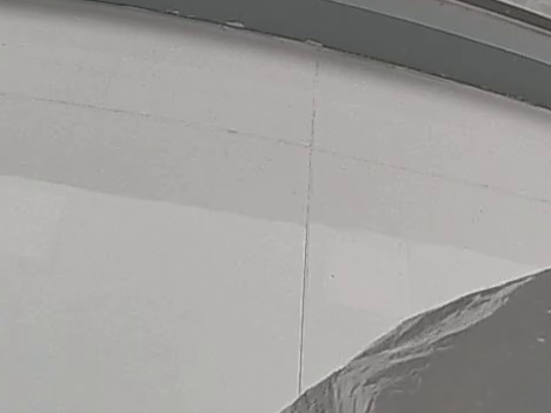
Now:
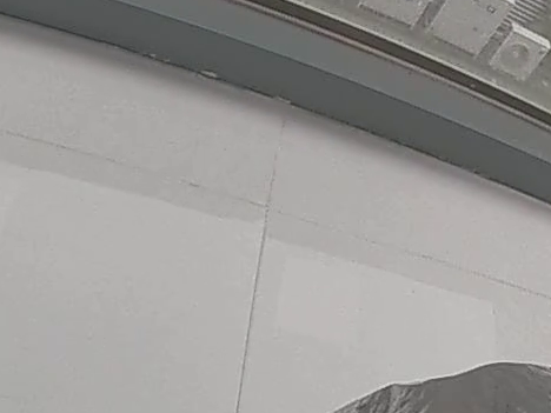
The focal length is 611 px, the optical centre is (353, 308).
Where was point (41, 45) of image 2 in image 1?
[61, 16]
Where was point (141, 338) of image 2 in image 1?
[192, 287]
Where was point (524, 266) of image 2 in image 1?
out of view
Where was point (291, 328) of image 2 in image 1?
[348, 267]
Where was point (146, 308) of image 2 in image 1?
[195, 258]
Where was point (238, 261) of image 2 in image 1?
[286, 204]
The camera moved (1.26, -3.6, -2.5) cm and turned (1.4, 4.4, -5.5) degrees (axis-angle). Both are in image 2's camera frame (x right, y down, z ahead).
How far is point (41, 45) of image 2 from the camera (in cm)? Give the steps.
Match in image 1: (61, 16)
Lens distortion: too large to triangulate
Estimated depth: about 50.5 cm
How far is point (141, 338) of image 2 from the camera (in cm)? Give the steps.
Match in image 1: (192, 287)
Lens distortion: too large to triangulate
Estimated depth: about 40.6 cm
